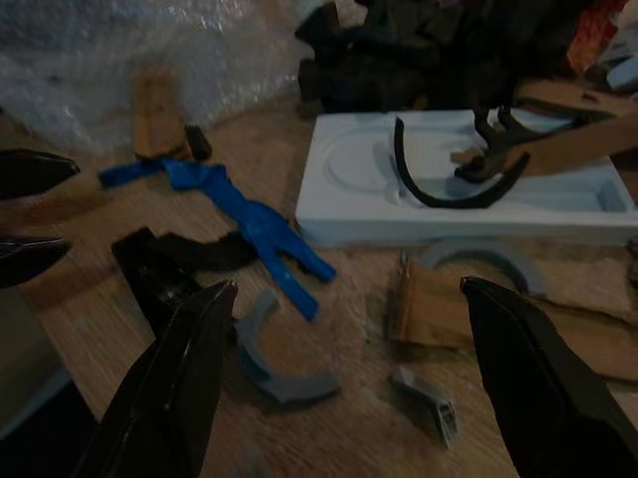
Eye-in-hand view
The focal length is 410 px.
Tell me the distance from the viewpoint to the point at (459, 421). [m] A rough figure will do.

About 0.17 m.

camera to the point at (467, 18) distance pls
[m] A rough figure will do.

I'd say 0.28 m.

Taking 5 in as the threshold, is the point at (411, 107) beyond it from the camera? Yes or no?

Yes.

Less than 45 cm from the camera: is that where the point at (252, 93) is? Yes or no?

Yes.

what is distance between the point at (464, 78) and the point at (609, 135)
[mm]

Somewhere around 99 mm.

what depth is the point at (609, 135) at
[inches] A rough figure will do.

The point at (609, 135) sits about 9 in away.

